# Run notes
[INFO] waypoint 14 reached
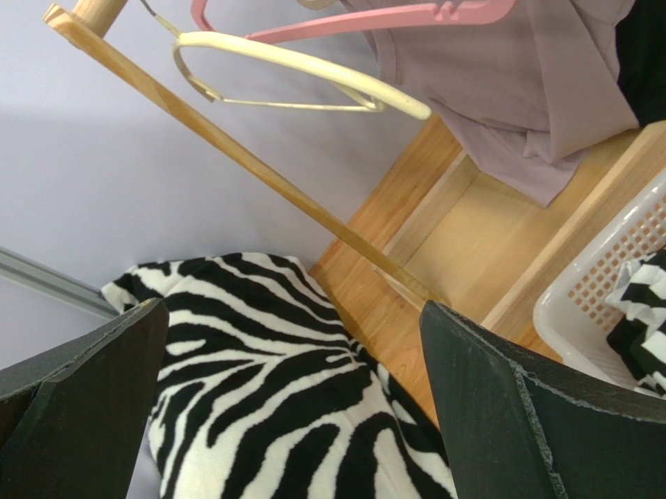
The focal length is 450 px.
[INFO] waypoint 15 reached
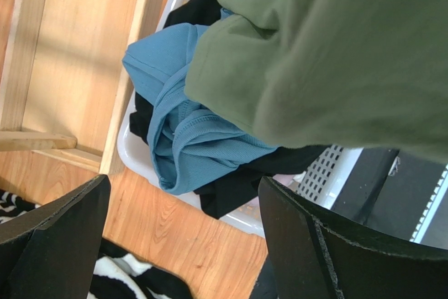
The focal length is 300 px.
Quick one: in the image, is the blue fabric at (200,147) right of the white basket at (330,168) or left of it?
Left.
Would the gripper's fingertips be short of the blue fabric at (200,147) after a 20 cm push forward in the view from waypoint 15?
No.
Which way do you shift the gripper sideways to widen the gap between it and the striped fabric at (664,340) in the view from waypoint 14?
Left.
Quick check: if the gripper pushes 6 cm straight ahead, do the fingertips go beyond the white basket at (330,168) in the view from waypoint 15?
No.
